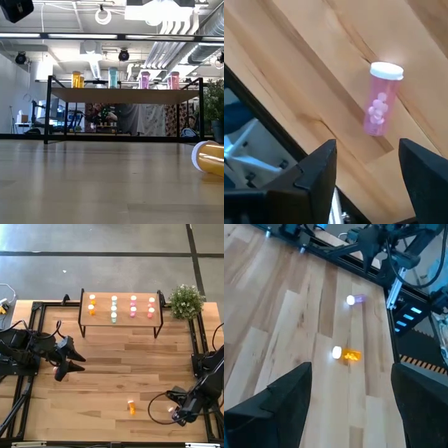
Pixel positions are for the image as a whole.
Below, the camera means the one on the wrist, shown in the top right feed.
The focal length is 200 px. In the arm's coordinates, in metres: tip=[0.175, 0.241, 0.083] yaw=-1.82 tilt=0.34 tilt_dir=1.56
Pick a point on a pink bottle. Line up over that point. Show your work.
Pink bottle: pixel (380, 106)
Where the gripper would land: (395, 93)
Offset right in the image ≈ -0.013 m
Offset up in the image ≈ -0.014 m
Image right, in the arm's axes = (cos(yaw), sin(yaw)) = (cos(-1.82), sin(-1.82)) = (-0.247, -0.969)
Image up, in the arm's axes = (-sin(yaw), cos(yaw)) = (0.969, -0.247)
Move = offset right × image right + offset up × image up = -0.013 × (-0.247, -0.969) + (-0.014) × (0.969, -0.247) = (-0.010, 0.016) m
New position = tip + move = (0.175, 0.241) + (-0.010, 0.016) = (0.165, 0.257) m
Length of the move = √((-0.010)² + 0.016²) = 0.019 m
Lined up already (within 0.02 m)? 0.019 < 0.02, so yes
